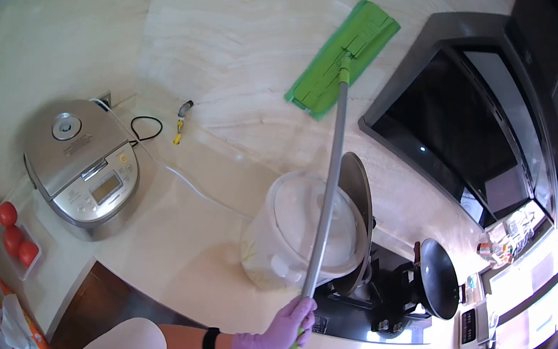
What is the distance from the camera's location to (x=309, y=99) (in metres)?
0.611

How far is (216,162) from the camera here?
795 millimetres

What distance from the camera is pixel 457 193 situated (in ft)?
4.805

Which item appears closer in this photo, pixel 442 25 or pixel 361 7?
pixel 442 25

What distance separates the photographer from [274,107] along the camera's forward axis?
687 mm

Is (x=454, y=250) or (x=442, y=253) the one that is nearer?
(x=442, y=253)

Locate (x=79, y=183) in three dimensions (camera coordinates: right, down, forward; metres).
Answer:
(-0.390, 0.018, 0.292)

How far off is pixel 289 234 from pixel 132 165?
0.376 metres

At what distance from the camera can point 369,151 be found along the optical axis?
0.701m

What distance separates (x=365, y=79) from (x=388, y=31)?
0.552ft

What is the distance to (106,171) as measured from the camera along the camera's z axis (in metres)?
0.348

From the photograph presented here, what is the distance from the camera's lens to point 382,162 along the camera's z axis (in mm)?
716

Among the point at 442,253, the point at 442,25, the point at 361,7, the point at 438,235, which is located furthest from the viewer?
the point at 438,235

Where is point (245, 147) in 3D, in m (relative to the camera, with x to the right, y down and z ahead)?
(-0.127, -0.104, 0.809)

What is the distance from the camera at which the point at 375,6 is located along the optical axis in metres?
0.407

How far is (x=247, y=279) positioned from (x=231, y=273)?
0.047 meters

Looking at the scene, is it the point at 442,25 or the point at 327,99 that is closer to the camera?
the point at 442,25

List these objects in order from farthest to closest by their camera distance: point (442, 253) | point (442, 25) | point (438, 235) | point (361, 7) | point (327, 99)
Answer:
point (438, 235), point (442, 253), point (327, 99), point (361, 7), point (442, 25)

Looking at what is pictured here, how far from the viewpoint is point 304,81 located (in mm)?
586

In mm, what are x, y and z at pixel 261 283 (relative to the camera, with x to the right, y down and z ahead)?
(-42, 276, 504)

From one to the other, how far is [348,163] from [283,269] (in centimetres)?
31.7

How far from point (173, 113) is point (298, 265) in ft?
2.340

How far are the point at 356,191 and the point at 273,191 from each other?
0.244 meters
